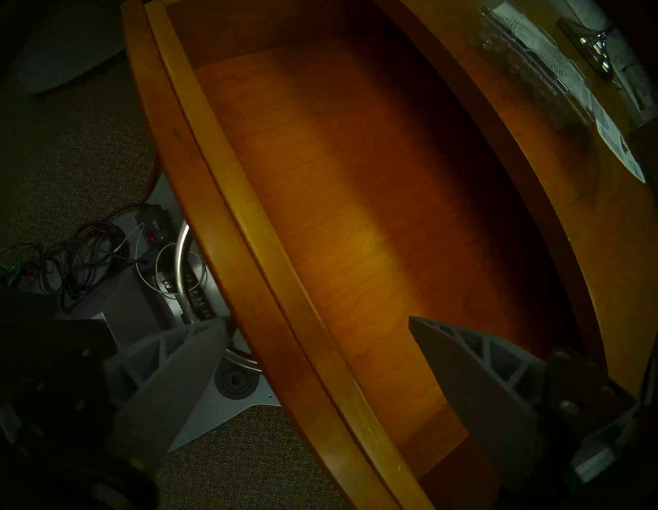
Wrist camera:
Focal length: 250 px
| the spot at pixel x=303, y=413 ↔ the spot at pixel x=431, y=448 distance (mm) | 163 |
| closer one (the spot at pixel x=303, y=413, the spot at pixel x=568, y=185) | spot at pixel x=303, y=413 |
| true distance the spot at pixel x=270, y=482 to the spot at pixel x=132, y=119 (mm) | 1140 |
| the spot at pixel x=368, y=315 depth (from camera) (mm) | 196 |
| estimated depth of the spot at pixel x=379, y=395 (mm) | 185 |
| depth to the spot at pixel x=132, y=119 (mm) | 684 |
